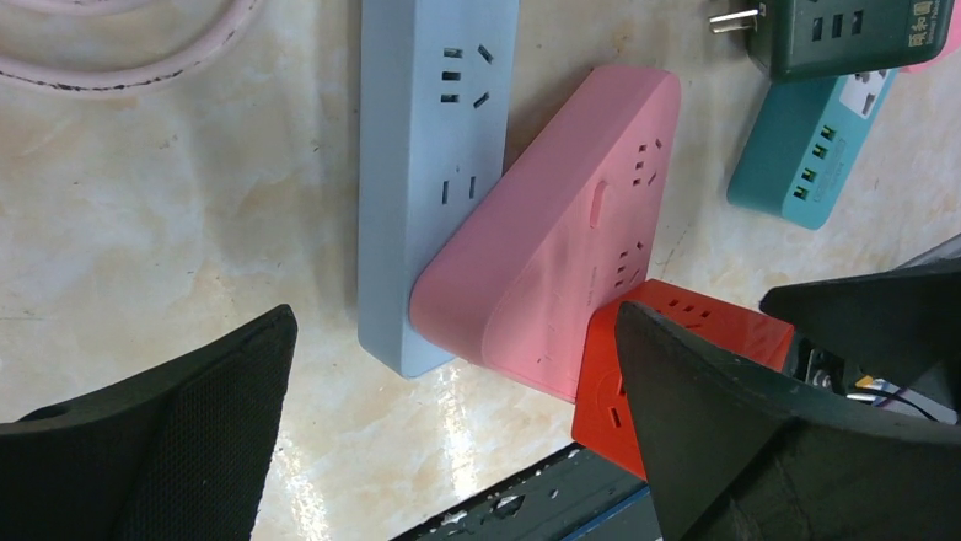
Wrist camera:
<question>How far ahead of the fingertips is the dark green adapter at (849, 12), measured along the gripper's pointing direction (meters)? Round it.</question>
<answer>0.11 m.</answer>
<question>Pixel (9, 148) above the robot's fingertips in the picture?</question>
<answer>Yes.</answer>
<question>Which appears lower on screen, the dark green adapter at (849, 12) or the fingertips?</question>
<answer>The fingertips.</answer>
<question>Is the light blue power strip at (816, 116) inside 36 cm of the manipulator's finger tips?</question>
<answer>Yes.</answer>
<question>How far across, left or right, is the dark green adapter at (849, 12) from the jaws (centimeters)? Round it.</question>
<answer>15 cm right.</answer>
